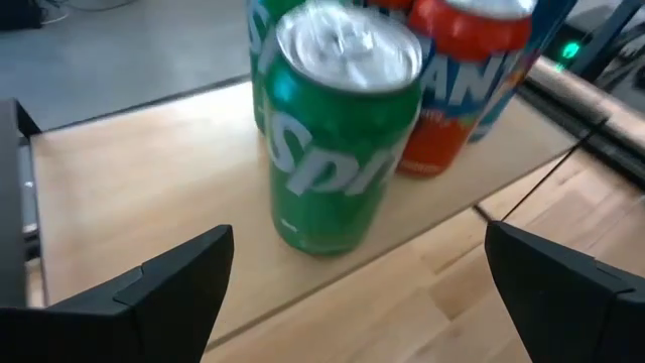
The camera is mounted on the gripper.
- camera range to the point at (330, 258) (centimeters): 20
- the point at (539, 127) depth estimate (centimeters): 30
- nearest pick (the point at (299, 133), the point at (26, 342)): point at (26, 342)
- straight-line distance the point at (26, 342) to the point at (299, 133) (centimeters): 9
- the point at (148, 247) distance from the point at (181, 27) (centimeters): 236
